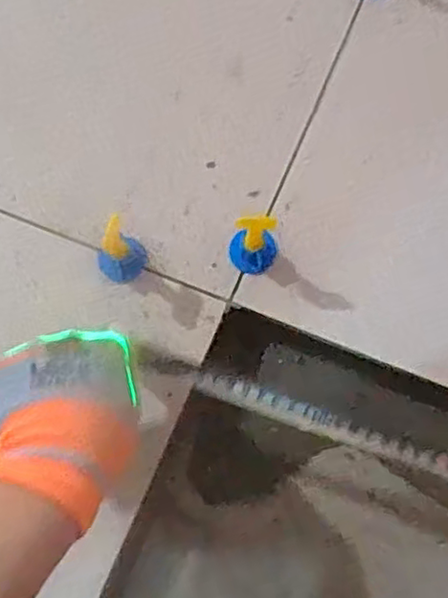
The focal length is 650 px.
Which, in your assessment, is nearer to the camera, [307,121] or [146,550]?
[146,550]

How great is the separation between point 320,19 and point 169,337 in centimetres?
26.6

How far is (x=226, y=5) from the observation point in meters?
0.53

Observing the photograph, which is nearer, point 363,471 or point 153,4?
point 363,471

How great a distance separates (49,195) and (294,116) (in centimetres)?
19.0

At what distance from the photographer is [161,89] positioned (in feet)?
1.66

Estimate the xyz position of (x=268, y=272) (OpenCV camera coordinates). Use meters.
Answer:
(0.030, -0.017, 0.472)

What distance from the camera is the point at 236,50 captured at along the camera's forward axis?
51.4 centimetres

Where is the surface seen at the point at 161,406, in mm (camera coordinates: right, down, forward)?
(-44, 75, 443)

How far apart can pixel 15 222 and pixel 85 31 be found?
0.528 feet

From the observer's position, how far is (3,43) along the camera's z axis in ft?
1.71

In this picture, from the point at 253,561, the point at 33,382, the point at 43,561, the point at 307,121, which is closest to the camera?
the point at 43,561

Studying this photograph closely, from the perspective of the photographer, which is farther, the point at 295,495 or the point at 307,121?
the point at 307,121

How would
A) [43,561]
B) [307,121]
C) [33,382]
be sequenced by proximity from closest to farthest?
[43,561] → [33,382] → [307,121]

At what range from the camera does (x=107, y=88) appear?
1.667ft

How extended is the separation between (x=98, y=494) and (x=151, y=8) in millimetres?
384

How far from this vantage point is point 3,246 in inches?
18.87

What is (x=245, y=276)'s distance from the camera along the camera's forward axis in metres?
0.47

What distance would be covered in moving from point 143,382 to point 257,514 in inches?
4.72

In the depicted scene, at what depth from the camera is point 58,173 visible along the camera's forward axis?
1.619 ft

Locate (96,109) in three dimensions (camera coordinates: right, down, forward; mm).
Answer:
(-99, -143, 506)

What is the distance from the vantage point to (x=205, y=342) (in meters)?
0.46

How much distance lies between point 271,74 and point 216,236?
133 mm
